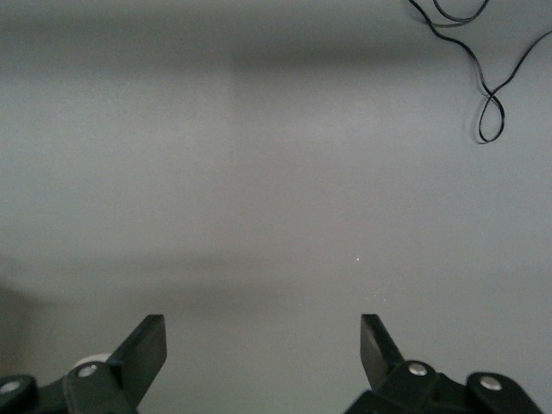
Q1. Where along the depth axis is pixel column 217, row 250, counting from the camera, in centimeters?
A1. Around 56.3 cm.

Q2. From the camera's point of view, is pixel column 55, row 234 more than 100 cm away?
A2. No.

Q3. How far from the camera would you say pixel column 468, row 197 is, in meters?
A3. Around 0.539 m.

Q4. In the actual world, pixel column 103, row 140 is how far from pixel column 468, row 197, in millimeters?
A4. Around 601 mm.

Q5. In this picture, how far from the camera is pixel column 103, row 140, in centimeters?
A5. Around 54.0 cm.

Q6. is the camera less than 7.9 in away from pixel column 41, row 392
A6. Yes.

